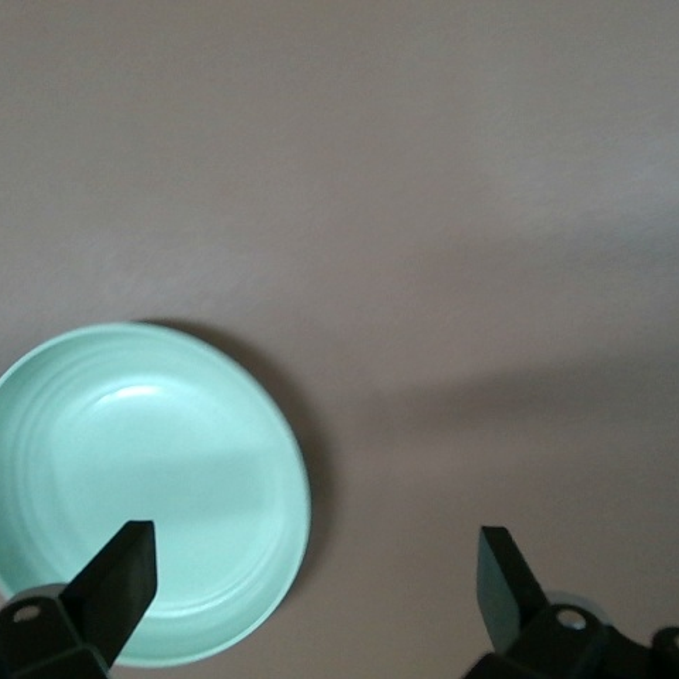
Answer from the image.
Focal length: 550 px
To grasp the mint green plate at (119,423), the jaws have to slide left.
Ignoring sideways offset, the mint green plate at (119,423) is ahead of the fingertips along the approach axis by 0.157 meters.
